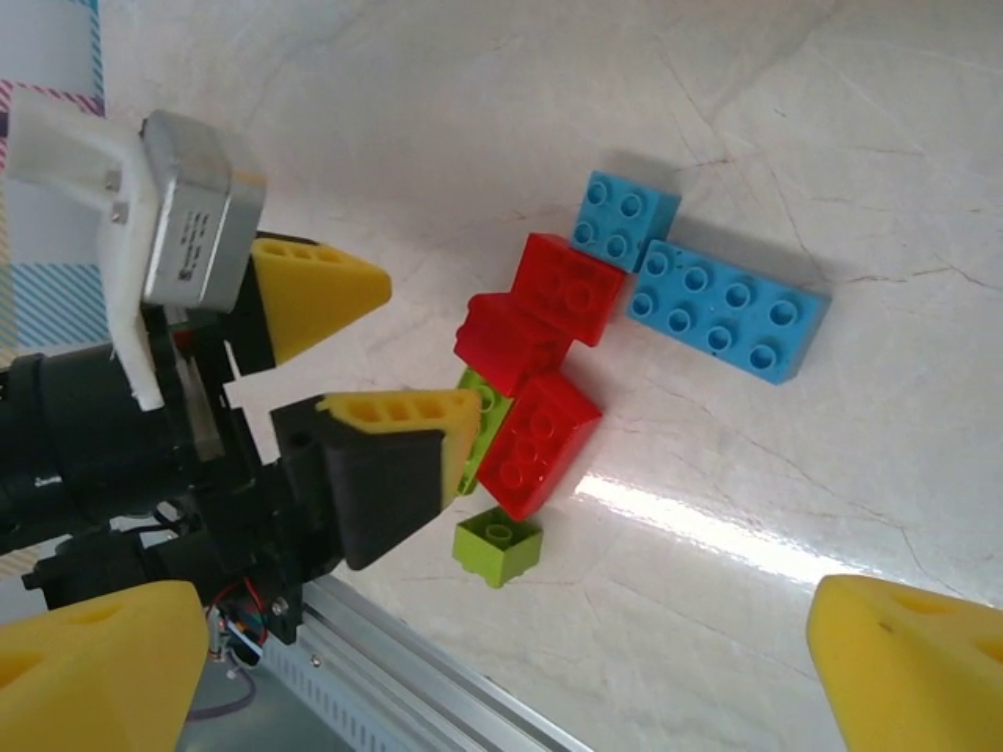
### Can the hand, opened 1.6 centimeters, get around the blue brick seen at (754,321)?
nope

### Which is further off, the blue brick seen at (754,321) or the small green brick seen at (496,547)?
the small green brick

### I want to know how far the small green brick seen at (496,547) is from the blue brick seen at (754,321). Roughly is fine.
roughly 15 centimeters

